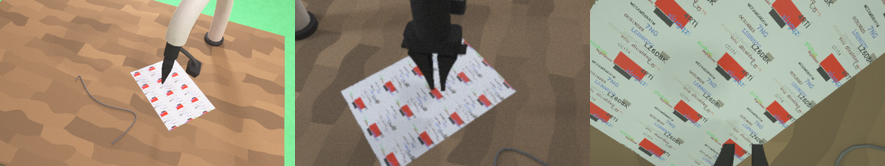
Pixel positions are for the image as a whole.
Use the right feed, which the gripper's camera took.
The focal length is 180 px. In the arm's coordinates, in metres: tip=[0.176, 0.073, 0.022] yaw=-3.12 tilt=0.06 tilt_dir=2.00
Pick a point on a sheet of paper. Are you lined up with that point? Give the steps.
Sheet of paper: at (724, 31)
Going straight down, the gripper lands at: (744, 100)
Error right in the image ≈ -0.019 m
Error up in the image ≈ 0.068 m
Image right, in the arm's axes = (cos(yaw), sin(yaw)) = (cos(-3.12), sin(-3.12)) = (-1.000, -0.022)
Image up, in the arm's axes = (-sin(yaw), cos(yaw)) = (0.022, -1.000)
Move = error right * image right + error up * image up = -0.019 * (-1.000, -0.022) + 0.068 * (0.022, -1.000) = (0.020, -0.068) m
New position = tip + move = (0.176, 0.073) + (0.020, -0.068) = (0.196, 0.005) m
Distance to move = sqrt(0.020^2 + (-0.068)^2) = 0.071 m
Lined up (within 0.02 m)? 0.071 >= 0.02, so no
